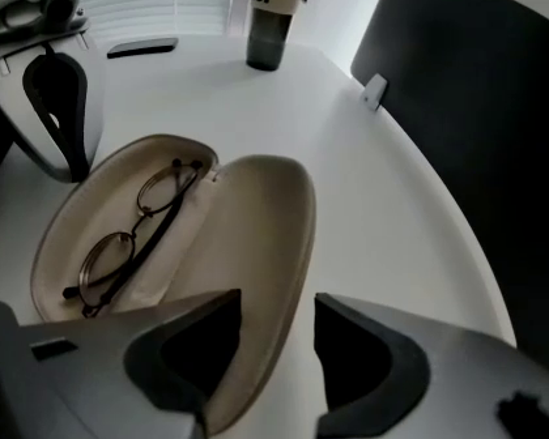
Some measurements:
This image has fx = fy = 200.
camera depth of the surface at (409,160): 26.9 cm
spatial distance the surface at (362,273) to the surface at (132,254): 18.9 cm
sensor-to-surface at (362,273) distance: 17.0 cm
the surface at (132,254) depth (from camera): 12.8 cm
